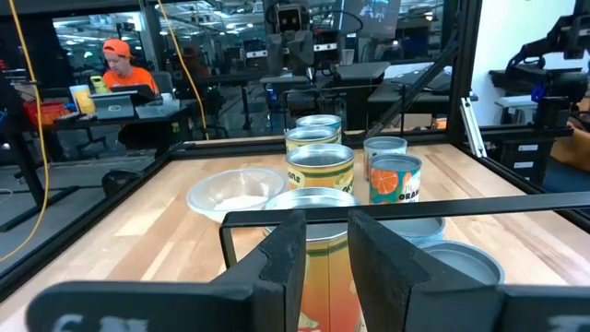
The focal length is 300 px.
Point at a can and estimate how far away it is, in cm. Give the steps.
Location: (320, 162)
Edge pixels: (287, 168), (353, 168)
Size in the image = 353 - 287 = 66 px
Actual size: about 6.2 cm
Distance = focal length * actual size / size in the image = 300 * 6.2 / 66 = 28.2 cm
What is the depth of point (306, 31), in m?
0.55
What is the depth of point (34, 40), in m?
3.15
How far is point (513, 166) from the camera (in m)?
0.75
